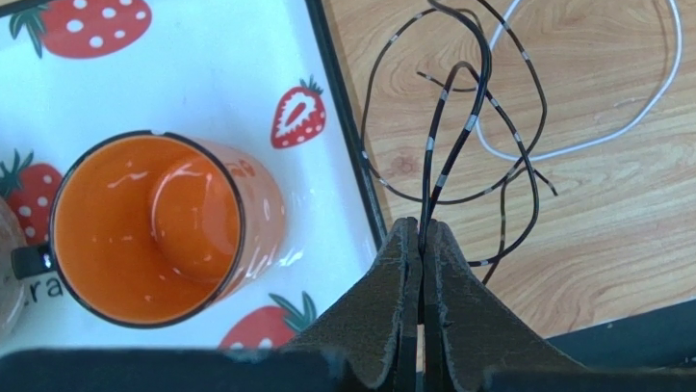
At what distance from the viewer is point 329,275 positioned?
0.363m

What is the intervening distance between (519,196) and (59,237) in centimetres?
23.2

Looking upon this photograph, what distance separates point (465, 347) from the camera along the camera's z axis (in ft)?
0.249

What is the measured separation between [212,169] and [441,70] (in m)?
0.141

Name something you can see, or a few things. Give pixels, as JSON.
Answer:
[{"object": "dark cable", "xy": [460, 103]}]

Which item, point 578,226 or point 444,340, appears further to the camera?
point 578,226

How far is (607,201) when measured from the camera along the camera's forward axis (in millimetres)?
340

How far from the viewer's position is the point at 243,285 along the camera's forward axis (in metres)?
0.340

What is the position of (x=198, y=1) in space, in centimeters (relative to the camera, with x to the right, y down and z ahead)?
(-8.6, -11.4, 37.0)

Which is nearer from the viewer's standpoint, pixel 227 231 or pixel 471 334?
pixel 471 334

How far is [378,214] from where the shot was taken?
0.350 metres

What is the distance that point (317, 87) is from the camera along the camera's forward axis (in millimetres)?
360

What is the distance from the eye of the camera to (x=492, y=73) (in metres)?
0.348

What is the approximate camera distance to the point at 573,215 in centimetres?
34.3

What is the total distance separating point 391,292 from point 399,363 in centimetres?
2.5

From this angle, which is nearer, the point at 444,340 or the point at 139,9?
the point at 444,340

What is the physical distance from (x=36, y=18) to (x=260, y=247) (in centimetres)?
20.1

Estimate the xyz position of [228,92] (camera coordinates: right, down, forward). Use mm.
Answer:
(-68, -60, 370)
